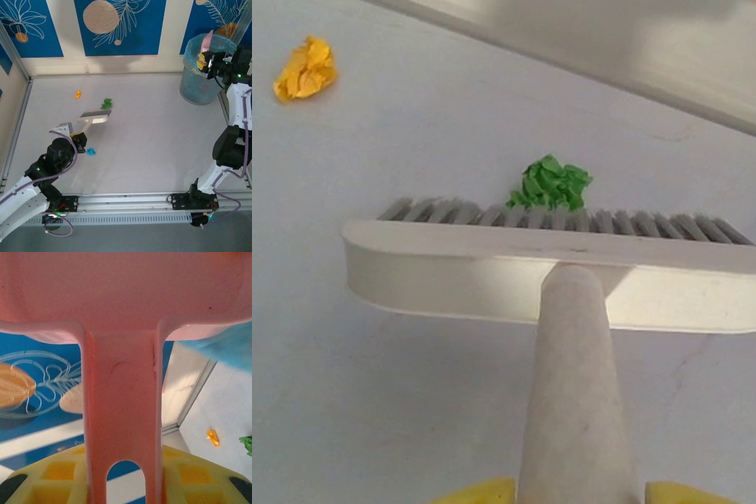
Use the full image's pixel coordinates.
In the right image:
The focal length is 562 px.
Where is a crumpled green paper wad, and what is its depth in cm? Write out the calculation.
Position in the image: (550, 184)
Edge pixels: (521, 180), (588, 185)
Size in the image = √((588 - 521)² + (185 - 180)²) = 67 px
Physical size ≈ 4.8 cm
Depth = focal length × physical size / size in the image = 562 × 4.8 / 67 = 40.3 cm
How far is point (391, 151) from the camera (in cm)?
39.1
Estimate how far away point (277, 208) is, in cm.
32.3
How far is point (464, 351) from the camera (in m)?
0.320
